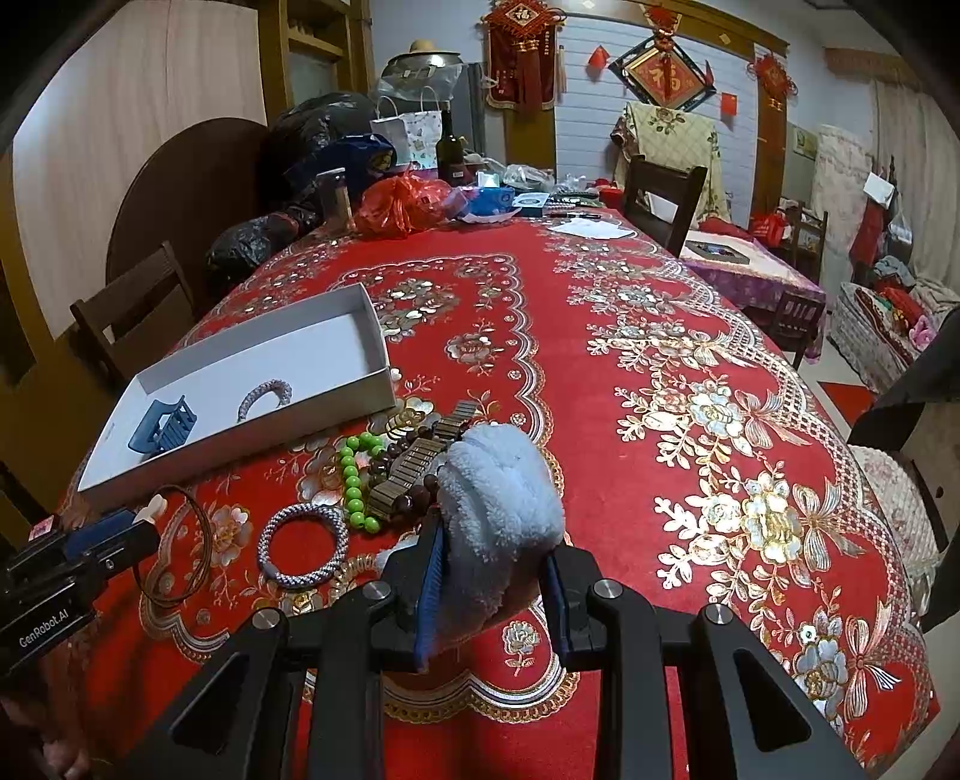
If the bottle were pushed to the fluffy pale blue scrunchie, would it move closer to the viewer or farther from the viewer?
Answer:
closer
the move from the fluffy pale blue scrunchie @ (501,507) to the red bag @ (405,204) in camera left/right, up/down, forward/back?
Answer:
16.9 cm to the left, then 49.2 cm up, then 57.9 cm forward
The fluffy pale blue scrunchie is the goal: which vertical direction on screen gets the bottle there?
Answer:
down
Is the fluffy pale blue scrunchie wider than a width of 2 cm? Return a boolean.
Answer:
true
